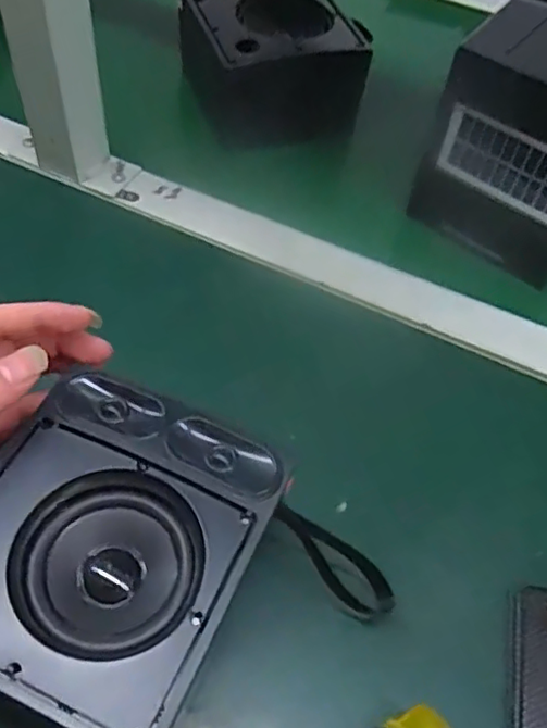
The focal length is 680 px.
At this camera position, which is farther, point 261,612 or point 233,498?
point 261,612

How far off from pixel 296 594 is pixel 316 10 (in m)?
0.441

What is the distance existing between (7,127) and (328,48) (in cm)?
26.1

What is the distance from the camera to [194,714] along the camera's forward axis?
0.308m

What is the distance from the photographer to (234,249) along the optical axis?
492 millimetres

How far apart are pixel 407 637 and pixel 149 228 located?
332mm

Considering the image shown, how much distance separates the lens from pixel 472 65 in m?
0.422

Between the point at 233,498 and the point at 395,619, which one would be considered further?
the point at 395,619

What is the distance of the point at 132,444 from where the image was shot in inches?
11.97

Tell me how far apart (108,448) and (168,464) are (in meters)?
0.029

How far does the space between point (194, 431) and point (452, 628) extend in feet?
0.545

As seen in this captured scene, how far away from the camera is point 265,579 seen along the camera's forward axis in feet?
1.127

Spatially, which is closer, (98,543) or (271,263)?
(98,543)

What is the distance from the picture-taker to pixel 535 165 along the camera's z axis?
1.436 ft

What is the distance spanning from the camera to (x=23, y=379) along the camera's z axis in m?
0.295

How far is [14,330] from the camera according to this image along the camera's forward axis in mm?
317

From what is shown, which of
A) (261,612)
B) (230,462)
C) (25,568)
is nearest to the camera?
(25,568)

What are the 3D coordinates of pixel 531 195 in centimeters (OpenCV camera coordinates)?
(16.7, -11.0, 45.3)

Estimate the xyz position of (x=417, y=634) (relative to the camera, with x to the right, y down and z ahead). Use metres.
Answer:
(0.072, 0.135, 0.342)

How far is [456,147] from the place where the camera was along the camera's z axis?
0.465 meters

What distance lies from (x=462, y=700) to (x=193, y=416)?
0.187 meters

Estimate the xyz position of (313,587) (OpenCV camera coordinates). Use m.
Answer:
(0.020, 0.114, 0.347)

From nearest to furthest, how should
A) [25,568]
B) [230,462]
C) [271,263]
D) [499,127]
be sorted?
[25,568] < [230,462] < [499,127] < [271,263]
